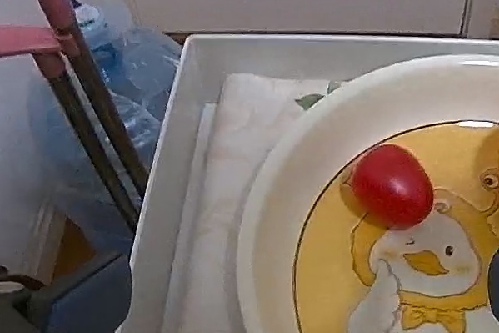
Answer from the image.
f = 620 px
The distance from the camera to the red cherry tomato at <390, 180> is 24 cm.
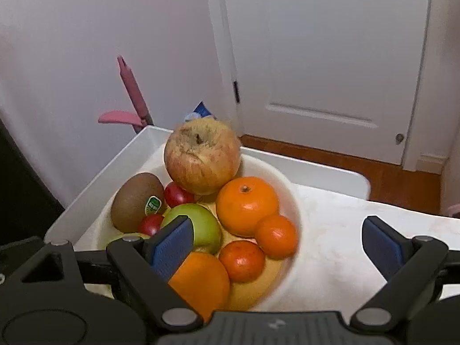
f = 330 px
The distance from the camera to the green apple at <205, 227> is 26 cm.
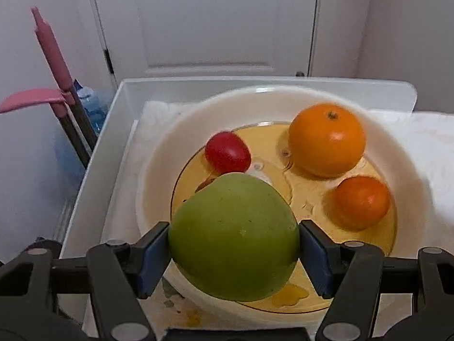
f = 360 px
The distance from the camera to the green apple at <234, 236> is 12 cm.
